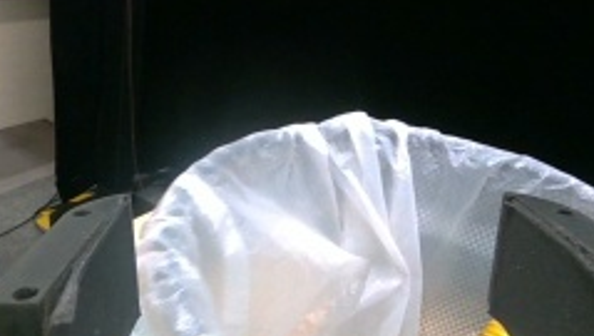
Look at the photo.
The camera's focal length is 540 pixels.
Measure the straight-line distance from point (x=560, y=100) to point (x=383, y=195). (in m) No need to be exact. 1.03
Locate the bin and estimate the distance from the camera (m). Write "n/a" for anything that's not in the picture. (x=431, y=307), 0.31 m
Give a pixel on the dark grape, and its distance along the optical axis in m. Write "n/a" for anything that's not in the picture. n/a
Find a white liner and give the pixel. Write "n/a" for anything that's not in the picture. (x=282, y=270)
